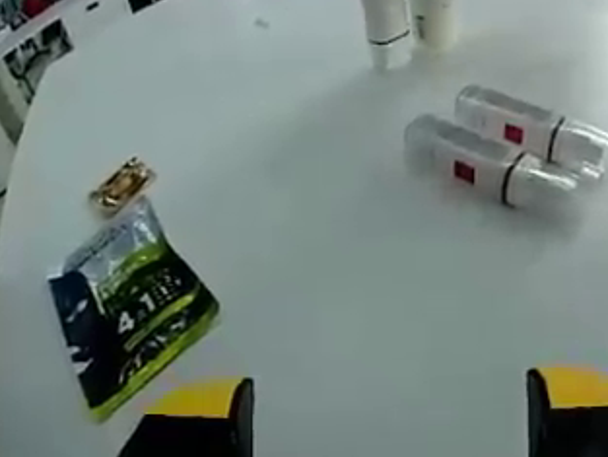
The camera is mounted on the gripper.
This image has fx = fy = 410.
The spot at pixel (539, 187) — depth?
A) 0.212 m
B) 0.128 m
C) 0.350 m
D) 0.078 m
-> A)
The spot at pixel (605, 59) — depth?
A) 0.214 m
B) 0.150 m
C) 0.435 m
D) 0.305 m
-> D)
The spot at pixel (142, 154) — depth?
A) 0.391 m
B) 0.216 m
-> A)
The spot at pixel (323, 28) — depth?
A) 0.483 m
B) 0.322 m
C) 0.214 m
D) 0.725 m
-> A)
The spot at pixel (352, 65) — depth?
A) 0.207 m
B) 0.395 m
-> B)
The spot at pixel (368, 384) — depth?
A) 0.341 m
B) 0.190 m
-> B)
